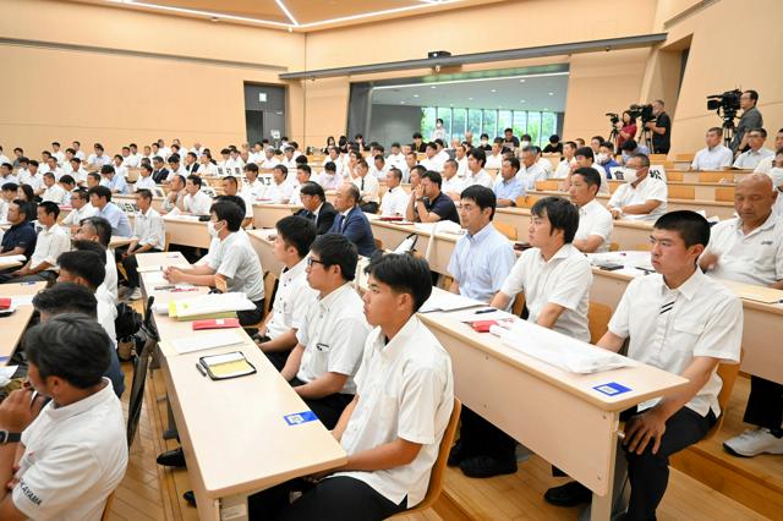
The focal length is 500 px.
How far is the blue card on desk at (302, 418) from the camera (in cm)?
159.3
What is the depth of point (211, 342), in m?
2.227
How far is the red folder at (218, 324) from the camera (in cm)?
248.2
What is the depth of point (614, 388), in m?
1.643
